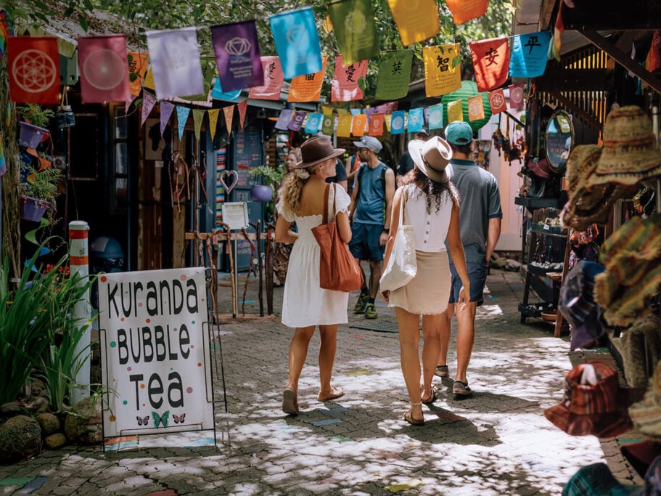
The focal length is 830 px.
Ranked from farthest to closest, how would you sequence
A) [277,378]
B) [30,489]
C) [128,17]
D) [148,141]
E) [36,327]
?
[148,141], [128,17], [277,378], [36,327], [30,489]

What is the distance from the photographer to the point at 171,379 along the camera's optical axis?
17.4ft

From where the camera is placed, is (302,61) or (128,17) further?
(128,17)

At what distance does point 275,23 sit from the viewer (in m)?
6.21

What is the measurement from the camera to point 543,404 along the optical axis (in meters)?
6.41

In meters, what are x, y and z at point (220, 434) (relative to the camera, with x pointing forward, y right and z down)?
(5.65, -0.75, 1.27)

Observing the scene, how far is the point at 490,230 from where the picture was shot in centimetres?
688

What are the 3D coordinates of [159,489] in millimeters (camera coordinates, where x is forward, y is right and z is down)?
(4635, -952, 1344)

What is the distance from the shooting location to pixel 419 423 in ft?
19.1

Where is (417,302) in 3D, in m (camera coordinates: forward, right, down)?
(5.86, 0.61, 0.38)

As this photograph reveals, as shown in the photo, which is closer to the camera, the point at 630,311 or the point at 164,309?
the point at 630,311

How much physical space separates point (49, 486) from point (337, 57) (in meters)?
6.76

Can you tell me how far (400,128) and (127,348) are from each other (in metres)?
9.96

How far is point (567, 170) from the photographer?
3319mm

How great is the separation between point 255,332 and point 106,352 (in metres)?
4.39

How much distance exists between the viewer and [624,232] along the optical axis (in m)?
2.98

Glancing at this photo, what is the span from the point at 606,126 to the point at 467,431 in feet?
10.1

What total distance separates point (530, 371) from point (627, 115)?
4.80 metres

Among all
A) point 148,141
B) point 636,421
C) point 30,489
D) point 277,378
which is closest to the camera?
point 636,421

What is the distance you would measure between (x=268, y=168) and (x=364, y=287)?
515 centimetres

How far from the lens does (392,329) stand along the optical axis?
975 cm

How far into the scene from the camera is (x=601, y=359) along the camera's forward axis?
309 inches
